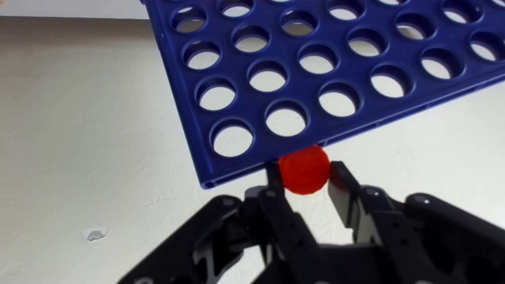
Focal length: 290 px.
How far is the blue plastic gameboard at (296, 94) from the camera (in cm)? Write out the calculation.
Real span ≈ 18.0 cm
Edge pixels: (173, 94), (464, 94)
Apparent span = 464 - 173 = 291 px
Distance = focal length * real span / apparent span = 290 * 18.0 / 291 = 17.9 cm
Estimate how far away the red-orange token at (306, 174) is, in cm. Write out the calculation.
Real span ≈ 2.5 cm
Edge pixels: (298, 151), (313, 192)
Apparent span = sqrt((313 - 298)^2 + (192 - 151)^2) = 44 px
Distance = focal length * real span / apparent span = 290 * 2.5 / 44 = 16.5 cm
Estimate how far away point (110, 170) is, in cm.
30.1
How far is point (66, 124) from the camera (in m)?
0.305
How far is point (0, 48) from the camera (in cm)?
31.3
